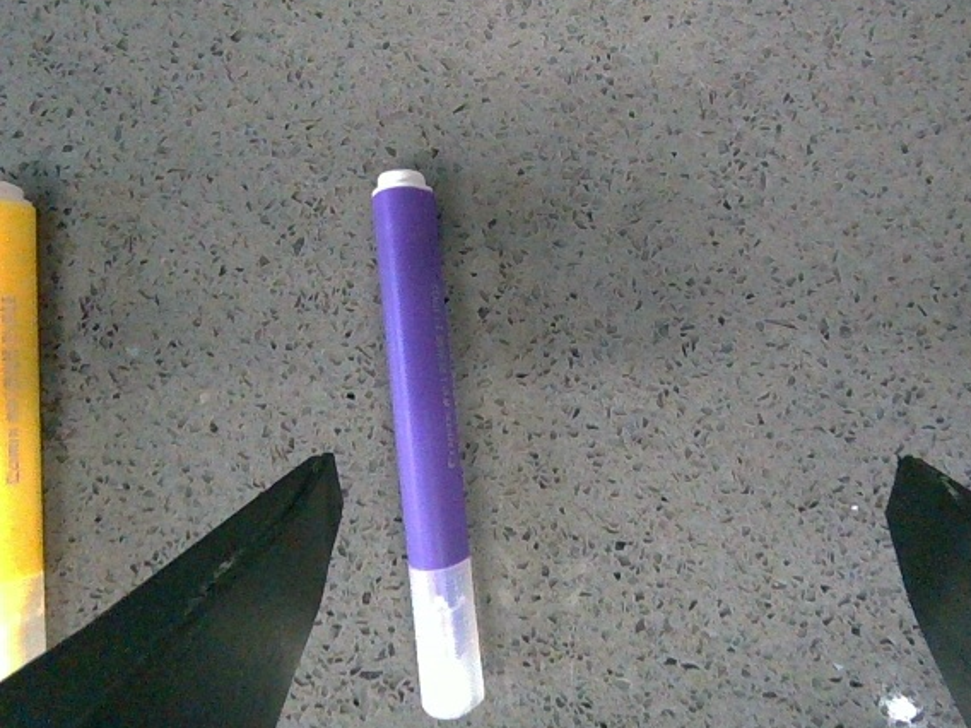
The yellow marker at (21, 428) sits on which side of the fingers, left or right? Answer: left
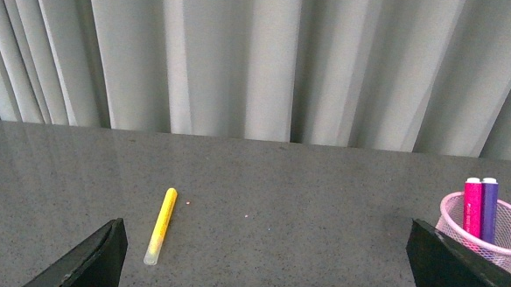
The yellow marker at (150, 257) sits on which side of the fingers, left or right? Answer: left
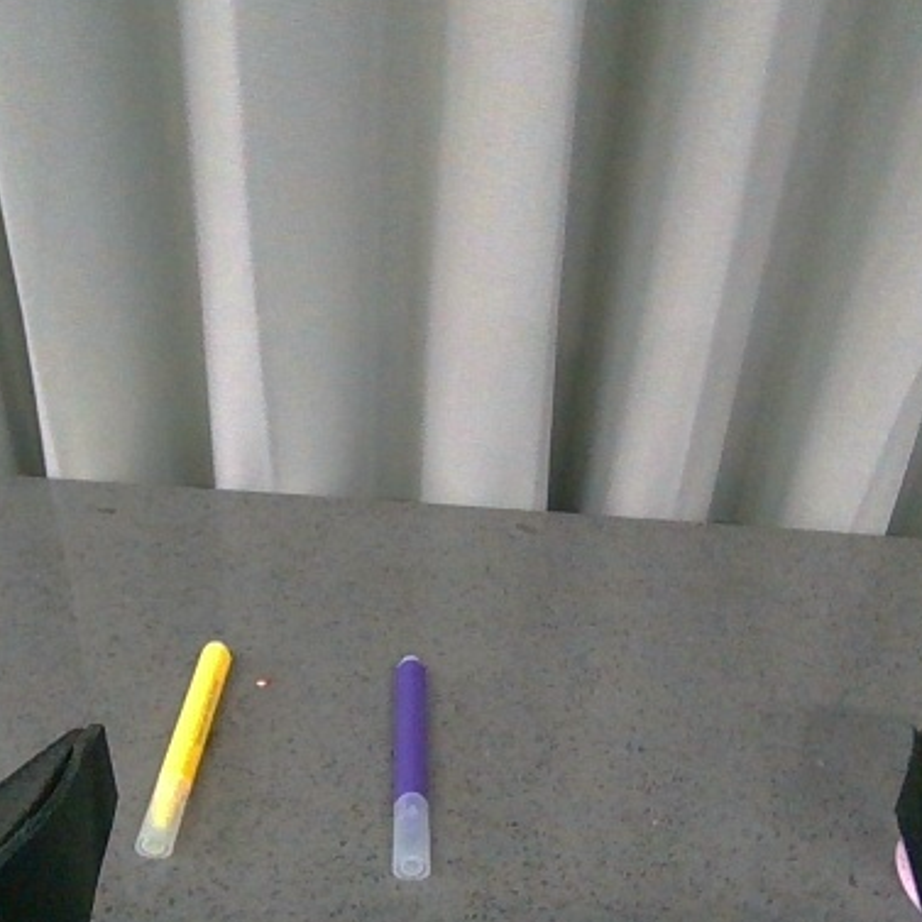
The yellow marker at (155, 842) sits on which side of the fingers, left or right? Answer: left
